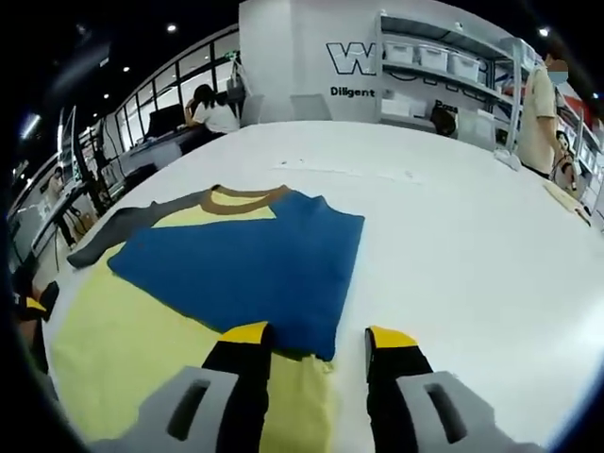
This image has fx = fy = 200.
Prompt: Taking 50 cm as the threshold, is the point at (349,164) beyond it from the camera? Answer in JSON.
Response: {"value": false}

Prompt: Taking 10 cm as the threshold, is the point at (429,187) beyond it from the camera? Answer in JSON.
Response: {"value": true}

Prompt: Taking 9 cm as the threshold, is the blue sleeve at (236,264) beyond it from the camera? Answer in JSON.
Response: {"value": true}

Prompt: Taking 20 cm as the threshold, is the point at (367,321) beyond it from the camera? Answer in JSON.
Response: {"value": false}

Prompt: Taking 8.7 cm as the threshold, is the point at (174,304) beyond it from the camera? Answer in JSON.
Response: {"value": true}

Prompt: Taking 60 cm as the threshold, is the point at (453,182) beyond it from the camera? Answer in JSON.
Response: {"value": false}

